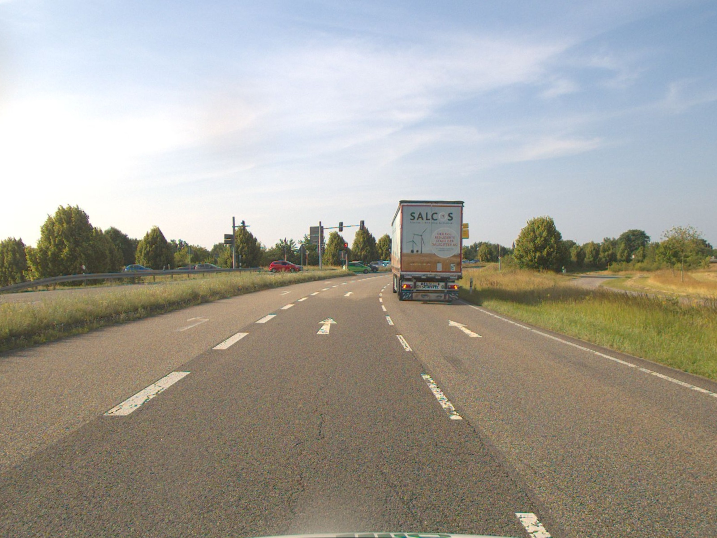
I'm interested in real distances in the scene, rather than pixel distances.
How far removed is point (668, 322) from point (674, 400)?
9.74m

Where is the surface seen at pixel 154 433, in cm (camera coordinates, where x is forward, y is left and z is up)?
(654, 184, -142)

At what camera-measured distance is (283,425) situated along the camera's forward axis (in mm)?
6875

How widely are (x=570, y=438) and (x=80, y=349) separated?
30.8 ft

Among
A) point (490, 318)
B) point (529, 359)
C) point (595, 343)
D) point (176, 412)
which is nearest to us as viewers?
point (176, 412)

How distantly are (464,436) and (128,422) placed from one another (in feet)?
10.7

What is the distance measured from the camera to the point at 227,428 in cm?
686

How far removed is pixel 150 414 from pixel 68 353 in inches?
231

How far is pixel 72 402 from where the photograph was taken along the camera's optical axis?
26.5 feet

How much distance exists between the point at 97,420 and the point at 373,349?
7003 mm

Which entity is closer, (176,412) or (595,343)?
(176,412)

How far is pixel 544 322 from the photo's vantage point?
19473 mm

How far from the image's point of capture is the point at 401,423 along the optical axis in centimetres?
712

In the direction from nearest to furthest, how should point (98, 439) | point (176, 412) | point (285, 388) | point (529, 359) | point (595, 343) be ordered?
1. point (98, 439)
2. point (176, 412)
3. point (285, 388)
4. point (529, 359)
5. point (595, 343)

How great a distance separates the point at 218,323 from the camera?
744 inches

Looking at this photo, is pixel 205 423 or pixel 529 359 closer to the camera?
pixel 205 423

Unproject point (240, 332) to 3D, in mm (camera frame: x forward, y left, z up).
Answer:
(16346, 2667, -1375)

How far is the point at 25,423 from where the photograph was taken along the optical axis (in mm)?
6968

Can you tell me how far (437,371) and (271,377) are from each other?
8.07ft

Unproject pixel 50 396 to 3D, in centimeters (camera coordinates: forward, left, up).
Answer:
(830, 354, -140)

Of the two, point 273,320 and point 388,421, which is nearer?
point 388,421

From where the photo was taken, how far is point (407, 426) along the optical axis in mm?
6996

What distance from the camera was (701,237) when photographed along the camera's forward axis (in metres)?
56.9
